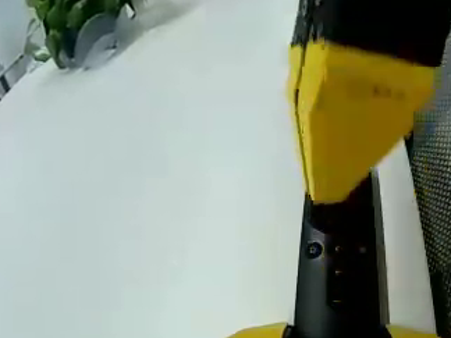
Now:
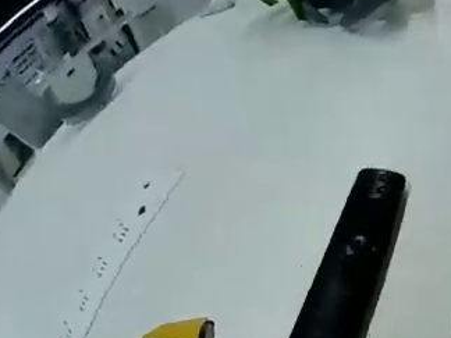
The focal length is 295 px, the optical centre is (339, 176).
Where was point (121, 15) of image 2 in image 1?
out of view
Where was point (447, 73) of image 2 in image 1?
[122, 87]
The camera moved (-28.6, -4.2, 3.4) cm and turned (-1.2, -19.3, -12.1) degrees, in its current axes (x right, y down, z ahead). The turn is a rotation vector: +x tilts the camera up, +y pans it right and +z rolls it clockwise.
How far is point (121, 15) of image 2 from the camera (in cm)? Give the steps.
Match in image 1: out of view, so can't triangulate
Depth: about 191.6 cm
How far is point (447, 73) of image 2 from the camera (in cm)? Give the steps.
Match in image 1: (122, 87)
Lens distortion: too large to triangulate
Depth: about 34.5 cm
